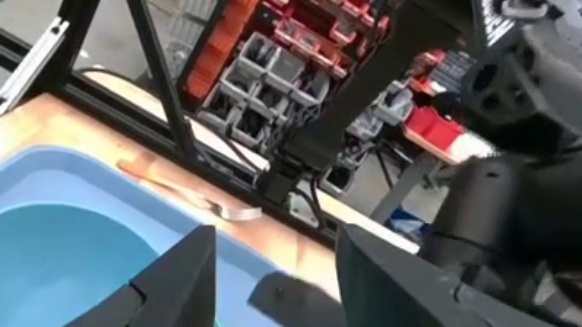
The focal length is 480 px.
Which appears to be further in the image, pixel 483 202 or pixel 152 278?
pixel 483 202

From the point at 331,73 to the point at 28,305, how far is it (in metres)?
2.038

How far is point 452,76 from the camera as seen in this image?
14.032 ft

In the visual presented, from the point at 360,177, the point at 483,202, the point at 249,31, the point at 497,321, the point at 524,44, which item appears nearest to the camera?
the point at 497,321

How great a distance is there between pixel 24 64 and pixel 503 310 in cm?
62.6

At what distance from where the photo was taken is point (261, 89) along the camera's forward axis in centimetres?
236.0

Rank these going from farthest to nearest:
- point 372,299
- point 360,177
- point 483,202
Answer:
point 360,177, point 483,202, point 372,299

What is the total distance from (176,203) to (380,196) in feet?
9.977

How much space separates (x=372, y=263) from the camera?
0.283 feet

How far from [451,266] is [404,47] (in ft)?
1.075

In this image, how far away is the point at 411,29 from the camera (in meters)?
0.497

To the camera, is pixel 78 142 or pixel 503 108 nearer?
pixel 503 108

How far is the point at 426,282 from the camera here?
7.8 centimetres

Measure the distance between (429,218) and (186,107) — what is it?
2088 millimetres

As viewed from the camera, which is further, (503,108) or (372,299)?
(503,108)

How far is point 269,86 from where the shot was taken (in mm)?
2360

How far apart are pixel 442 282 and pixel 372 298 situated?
0.045ft

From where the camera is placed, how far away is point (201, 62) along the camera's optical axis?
2.608m

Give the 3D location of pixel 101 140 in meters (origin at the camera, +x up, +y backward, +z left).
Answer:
(0.031, -0.612, 0.256)

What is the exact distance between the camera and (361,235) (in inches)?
3.94

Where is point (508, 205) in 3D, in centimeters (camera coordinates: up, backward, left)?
(-1.9, -23.6, -10.0)

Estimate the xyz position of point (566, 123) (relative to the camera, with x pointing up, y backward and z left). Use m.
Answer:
(0.019, -0.244, -0.130)

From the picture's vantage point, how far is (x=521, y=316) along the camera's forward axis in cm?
6.9
